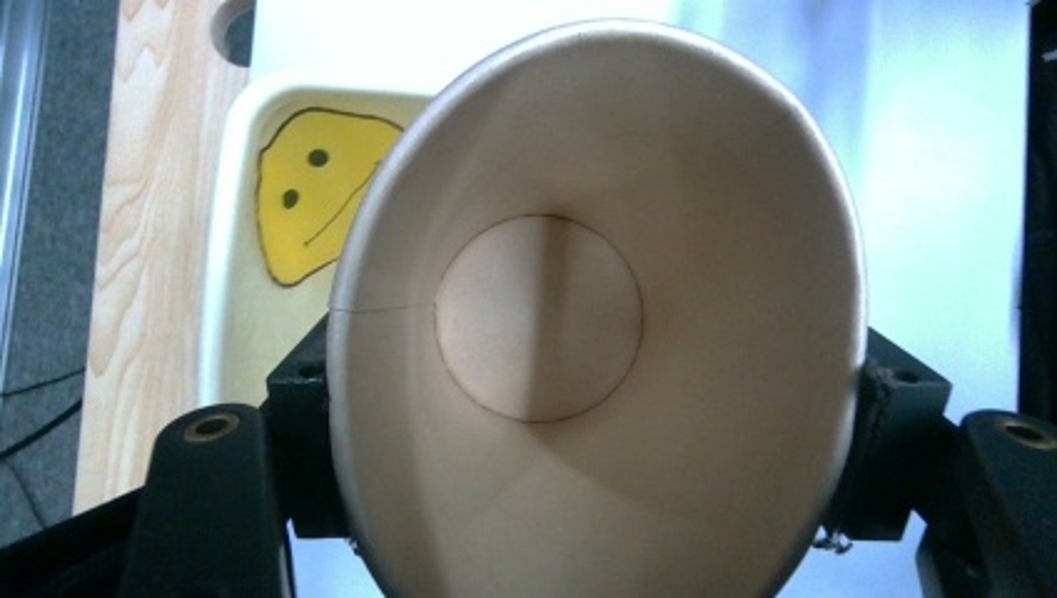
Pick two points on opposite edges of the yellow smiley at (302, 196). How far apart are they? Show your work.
Physical span ≈ 7.0 cm
Endpoints: (267, 266), (345, 113)
Span in the image = √((345 - 267)² + (266 - 113)²) = 172 px
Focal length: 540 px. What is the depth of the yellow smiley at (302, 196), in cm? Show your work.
Distance from the camera = focal length · physical span / span in the image = 540 · 7.0 / 172 = 22.0 cm
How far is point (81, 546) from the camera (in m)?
0.059
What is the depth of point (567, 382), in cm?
12.5
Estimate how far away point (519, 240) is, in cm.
11.8
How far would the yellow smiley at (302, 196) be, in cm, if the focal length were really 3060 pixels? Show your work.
Distance from the camera = focal length · physical span / span in the image = 3060 · 7.0 / 172 = 124.5 cm
